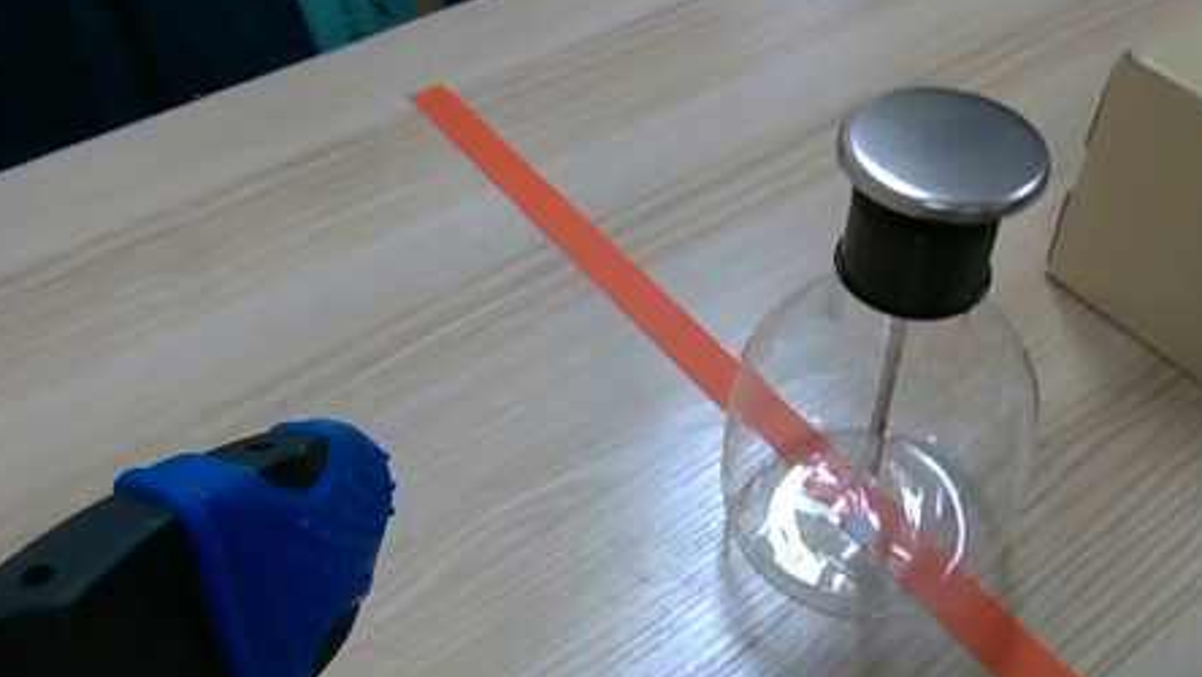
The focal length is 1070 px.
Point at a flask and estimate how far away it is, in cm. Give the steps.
Pixel: (886, 394)
Endpoints: (755, 332), (1031, 372)
Span in pixels = √((1031 - 755)² + (372 - 332)²) = 279 px
Physical span ≈ 7.9 cm
Distance = focal length × physical span / span in pixels = 1070 × 7.9 / 279 = 30.3 cm
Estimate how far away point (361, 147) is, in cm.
49.2
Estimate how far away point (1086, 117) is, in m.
0.51
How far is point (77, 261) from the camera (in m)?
0.45
